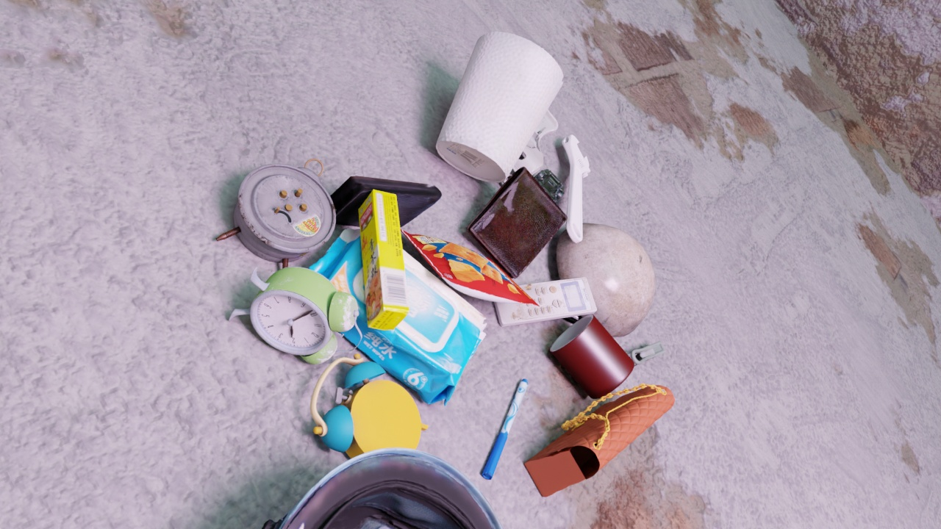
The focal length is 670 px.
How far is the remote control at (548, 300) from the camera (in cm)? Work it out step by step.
Opposite edges: (495, 308), (592, 295)
Actual size across the view ≈ 12.9 cm
Size in the image = √((592 - 495)² + (308 - 295)²) = 98 px
Distance from the camera = focal length × actual size / size in the image = 670 × 12.9 / 98 = 88.2 cm
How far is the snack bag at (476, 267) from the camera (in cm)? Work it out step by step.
Opposite edges: (402, 237), (536, 304)
Actual size across the view ≈ 18.0 cm
Size in the image = √((536 - 402)² + (304 - 237)²) = 150 px
Distance from the camera = focal length × actual size / size in the image = 670 × 18.0 / 150 = 80.4 cm
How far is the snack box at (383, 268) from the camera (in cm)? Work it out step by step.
Opposite edges: (375, 189), (389, 329)
Actual size across the view ≈ 14.4 cm
Size in the image = √((389 - 375)² + (329 - 189)²) = 141 px
Distance from the camera = focal length × actual size / size in the image = 670 × 14.4 / 141 = 68.4 cm
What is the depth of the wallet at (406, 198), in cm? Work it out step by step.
Opposite edges: (331, 196), (441, 196)
Actual size across the view ≈ 12.6 cm
Size in the image = 441 - 331 = 110 px
Distance from the camera = focal length × actual size / size in the image = 670 × 12.6 / 110 = 76.7 cm
